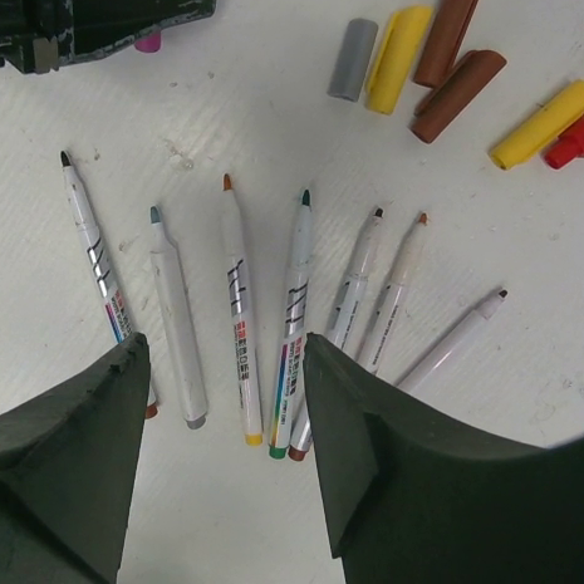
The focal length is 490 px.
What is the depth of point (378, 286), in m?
0.230
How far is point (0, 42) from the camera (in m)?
0.120
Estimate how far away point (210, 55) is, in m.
0.210
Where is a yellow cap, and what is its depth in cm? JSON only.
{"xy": [407, 28], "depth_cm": 19.3}
